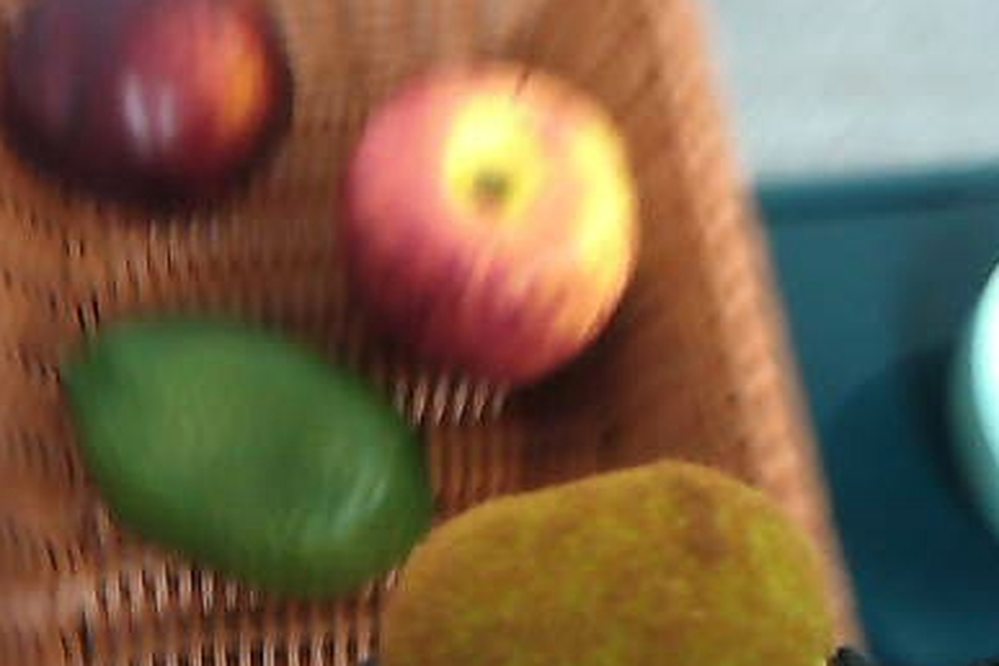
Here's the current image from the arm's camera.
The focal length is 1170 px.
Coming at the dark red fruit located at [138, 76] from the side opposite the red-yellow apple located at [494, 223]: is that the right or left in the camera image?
left

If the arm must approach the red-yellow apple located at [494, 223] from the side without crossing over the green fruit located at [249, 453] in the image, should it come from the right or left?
right

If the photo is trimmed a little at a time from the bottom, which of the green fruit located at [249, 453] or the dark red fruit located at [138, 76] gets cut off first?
the green fruit

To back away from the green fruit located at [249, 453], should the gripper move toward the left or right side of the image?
right

